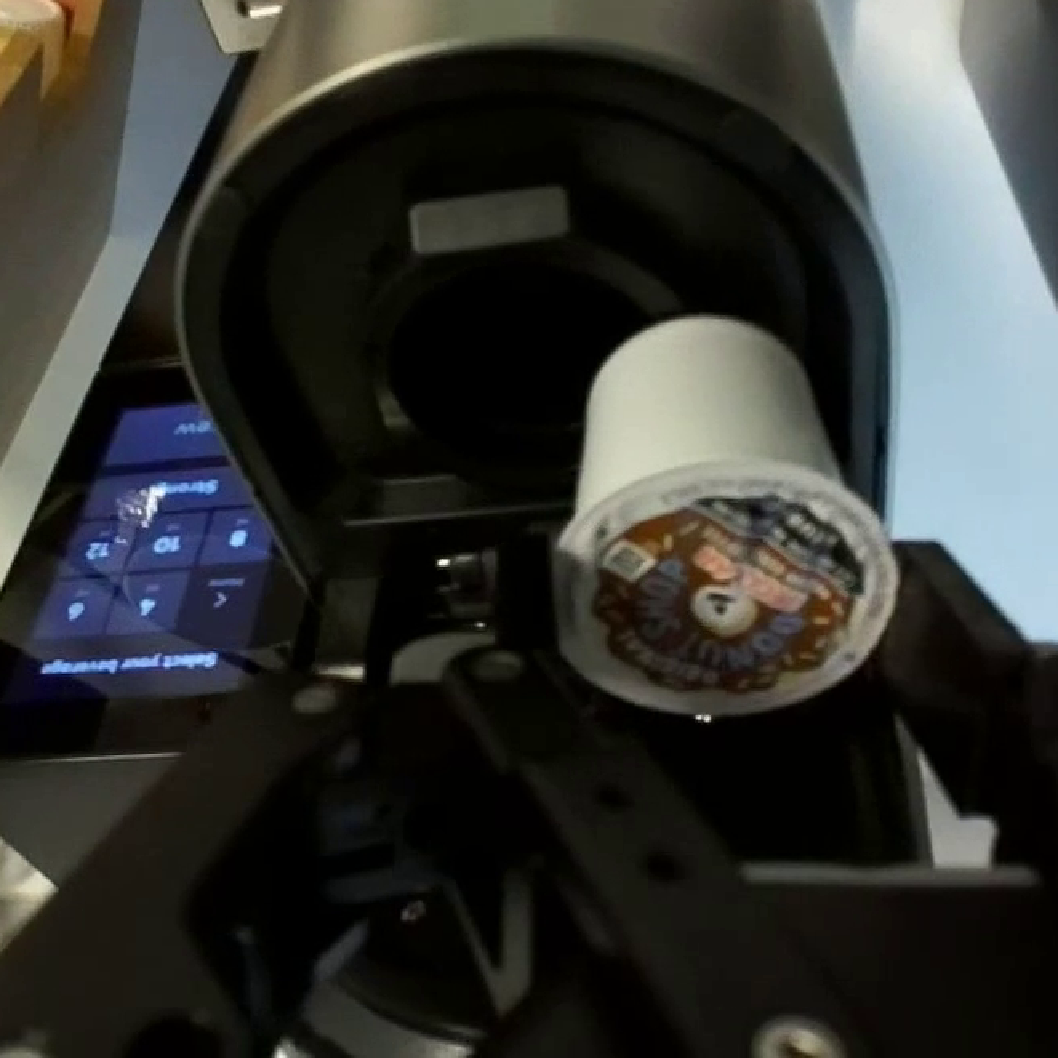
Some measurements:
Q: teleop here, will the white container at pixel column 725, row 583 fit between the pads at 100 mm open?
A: yes
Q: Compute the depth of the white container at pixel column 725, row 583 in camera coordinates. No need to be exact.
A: 160 mm
